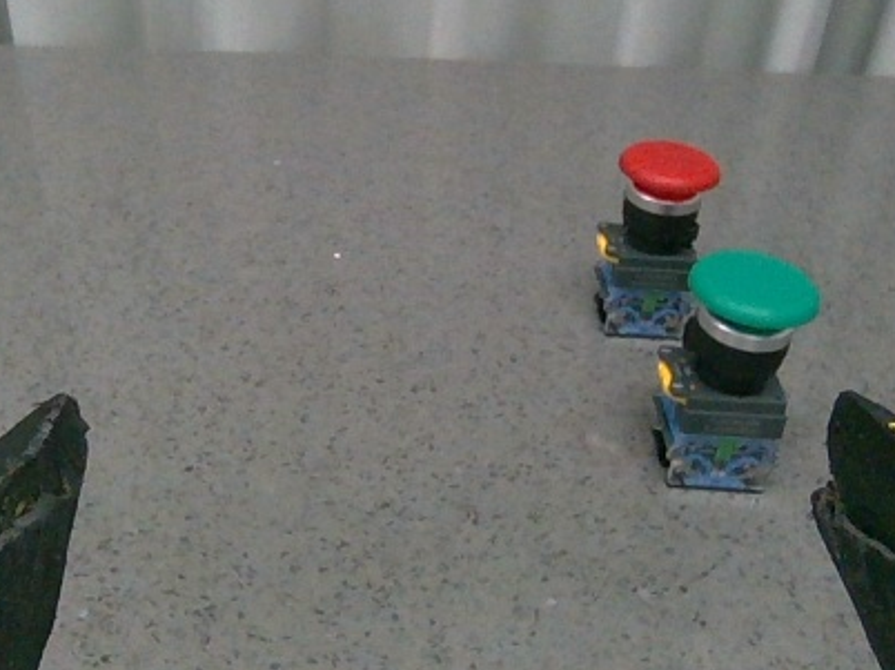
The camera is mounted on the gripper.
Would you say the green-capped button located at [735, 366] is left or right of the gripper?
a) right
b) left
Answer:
a)
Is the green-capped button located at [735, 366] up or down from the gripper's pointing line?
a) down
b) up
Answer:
a)
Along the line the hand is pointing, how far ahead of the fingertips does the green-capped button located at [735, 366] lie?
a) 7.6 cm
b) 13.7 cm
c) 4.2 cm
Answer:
b)
